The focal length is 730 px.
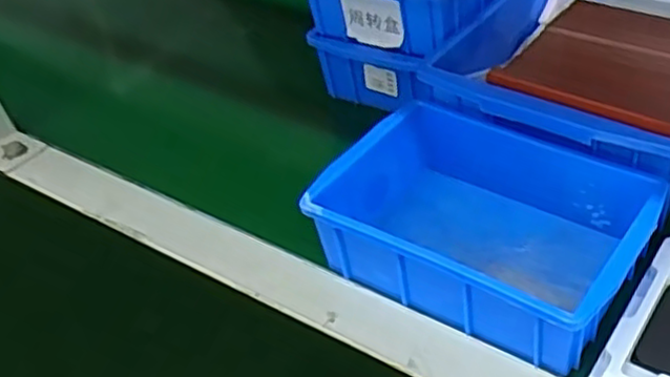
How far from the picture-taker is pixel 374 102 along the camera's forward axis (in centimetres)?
66.5

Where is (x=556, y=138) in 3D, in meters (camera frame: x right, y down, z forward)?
(0.153, -0.036, 0.488)

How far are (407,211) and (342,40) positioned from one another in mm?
178

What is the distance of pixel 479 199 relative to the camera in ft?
1.730

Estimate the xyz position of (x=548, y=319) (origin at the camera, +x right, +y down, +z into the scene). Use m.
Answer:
(0.116, 0.071, 0.380)

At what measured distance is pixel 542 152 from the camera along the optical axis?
499mm

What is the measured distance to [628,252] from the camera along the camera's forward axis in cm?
39.8

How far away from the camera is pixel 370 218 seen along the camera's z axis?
527 millimetres

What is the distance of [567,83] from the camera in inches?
21.40

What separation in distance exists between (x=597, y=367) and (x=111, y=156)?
3.863 feet

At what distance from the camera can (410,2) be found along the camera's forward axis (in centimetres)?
56.8

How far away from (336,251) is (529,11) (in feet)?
1.011

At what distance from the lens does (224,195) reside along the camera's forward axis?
138.1cm

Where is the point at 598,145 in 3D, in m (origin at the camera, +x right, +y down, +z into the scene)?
(0.179, -0.030, 0.474)

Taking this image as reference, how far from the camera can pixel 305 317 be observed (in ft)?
1.582
